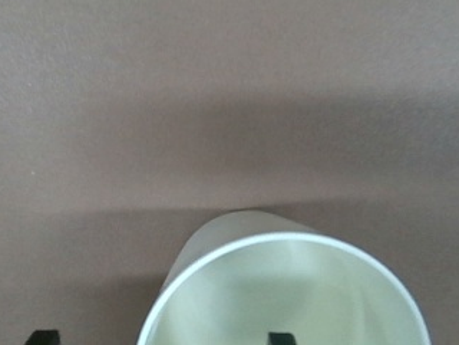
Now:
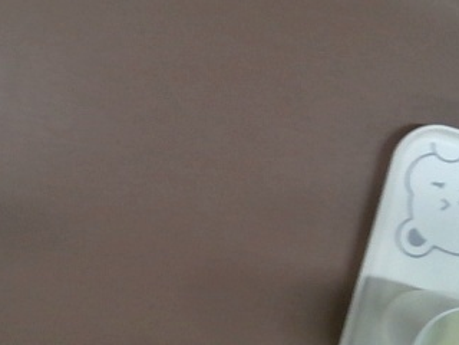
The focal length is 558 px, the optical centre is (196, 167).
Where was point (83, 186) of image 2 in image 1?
[421, 14]
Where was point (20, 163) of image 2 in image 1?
out of view
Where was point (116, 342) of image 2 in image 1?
out of view
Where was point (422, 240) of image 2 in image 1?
out of view
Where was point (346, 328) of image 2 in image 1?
out of view
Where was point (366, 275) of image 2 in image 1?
out of view
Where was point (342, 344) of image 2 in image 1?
on the gripper
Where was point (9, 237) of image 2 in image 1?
[298, 148]
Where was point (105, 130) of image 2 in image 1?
out of view
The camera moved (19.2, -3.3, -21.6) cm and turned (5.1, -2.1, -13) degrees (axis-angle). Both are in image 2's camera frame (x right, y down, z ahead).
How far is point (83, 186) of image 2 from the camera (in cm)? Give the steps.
Match in image 1: (421, 14)
Lens distortion: small
With the camera's turn undone = (421, 14) rotated by (-5.1, 2.1, 13) degrees = (464, 120)
Disparity in x = 464 - 83 = 381 px
Pixels from centre = 464 - 196 = 268 px
Depth = (focal length × move right - pixels from centre × move ahead) / disparity = (558 × 19.2 - 268 × (-21.6)) / 381 = (10713.6 - (-5788.8)) / 381 = 16502.4 / 381 = 43.3 cm
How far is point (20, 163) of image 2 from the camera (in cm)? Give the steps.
Match in image 1: out of view, so can't triangulate
Depth by eye ≈ 43.0 cm
